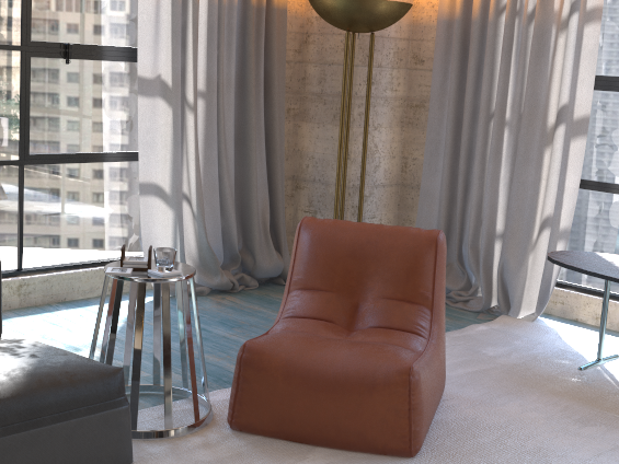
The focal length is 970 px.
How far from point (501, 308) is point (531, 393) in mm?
1415

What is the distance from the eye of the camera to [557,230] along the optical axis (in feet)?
18.6

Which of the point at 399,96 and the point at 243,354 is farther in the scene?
the point at 399,96

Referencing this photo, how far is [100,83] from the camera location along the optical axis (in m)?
5.64

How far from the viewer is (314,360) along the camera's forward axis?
3746mm

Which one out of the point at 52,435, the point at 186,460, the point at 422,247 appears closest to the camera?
the point at 52,435

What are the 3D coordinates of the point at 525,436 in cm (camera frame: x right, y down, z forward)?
(87, 83, 395)

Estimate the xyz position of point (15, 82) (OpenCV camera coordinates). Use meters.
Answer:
(-1.60, -0.81, 5.27)

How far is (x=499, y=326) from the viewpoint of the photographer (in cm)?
564

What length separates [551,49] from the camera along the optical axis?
5.63m

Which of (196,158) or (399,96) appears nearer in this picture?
(196,158)

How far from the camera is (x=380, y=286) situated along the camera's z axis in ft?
13.8

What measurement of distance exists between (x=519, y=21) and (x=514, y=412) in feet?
8.59

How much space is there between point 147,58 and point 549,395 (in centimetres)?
292

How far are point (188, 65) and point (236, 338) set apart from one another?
1.70m

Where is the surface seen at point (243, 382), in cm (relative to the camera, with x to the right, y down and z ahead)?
(-26, 58, 378)

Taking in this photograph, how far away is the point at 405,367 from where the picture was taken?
3643 mm

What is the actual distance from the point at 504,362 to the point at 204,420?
69.6 inches

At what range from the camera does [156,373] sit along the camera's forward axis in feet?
13.7

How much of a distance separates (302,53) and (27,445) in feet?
13.4

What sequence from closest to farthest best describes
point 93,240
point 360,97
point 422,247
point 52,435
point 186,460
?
point 52,435 → point 186,460 → point 422,247 → point 93,240 → point 360,97

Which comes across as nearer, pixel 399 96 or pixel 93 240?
pixel 93 240

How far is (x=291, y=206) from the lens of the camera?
682cm
